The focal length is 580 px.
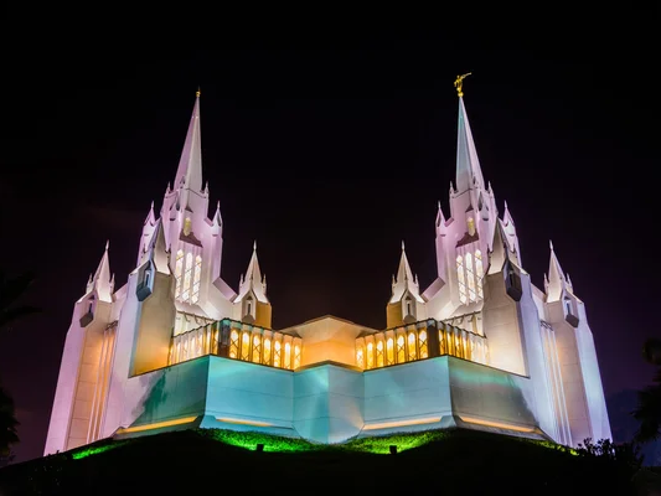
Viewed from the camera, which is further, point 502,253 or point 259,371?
point 502,253

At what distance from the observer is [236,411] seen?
2532 cm

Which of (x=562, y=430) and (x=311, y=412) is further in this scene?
(x=562, y=430)

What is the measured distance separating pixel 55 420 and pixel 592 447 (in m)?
30.5

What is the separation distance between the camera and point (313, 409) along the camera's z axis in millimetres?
26593

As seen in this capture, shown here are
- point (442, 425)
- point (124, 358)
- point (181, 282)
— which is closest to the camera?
point (442, 425)

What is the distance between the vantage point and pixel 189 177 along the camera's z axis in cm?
4199

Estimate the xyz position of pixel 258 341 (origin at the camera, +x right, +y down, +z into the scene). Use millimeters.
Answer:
(-3678, 4789, 29636)

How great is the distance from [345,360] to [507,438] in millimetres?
9998

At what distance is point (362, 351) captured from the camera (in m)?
31.8

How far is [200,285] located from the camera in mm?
38397

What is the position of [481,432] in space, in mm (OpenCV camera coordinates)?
(6353, 7734, 24350)

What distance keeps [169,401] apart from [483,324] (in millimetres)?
17469

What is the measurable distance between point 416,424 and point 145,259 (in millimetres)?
17629

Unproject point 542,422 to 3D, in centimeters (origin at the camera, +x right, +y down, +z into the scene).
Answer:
(1102, 906, 3014)

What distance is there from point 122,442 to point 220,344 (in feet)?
19.5

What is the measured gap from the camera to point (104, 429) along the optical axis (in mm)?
30284

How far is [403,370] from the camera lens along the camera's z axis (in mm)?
27144

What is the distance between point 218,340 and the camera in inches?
1086

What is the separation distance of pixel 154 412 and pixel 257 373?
203 inches

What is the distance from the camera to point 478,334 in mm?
32696

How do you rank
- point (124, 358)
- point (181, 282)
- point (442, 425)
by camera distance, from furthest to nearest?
1. point (181, 282)
2. point (124, 358)
3. point (442, 425)

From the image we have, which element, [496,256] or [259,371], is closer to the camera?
[259,371]
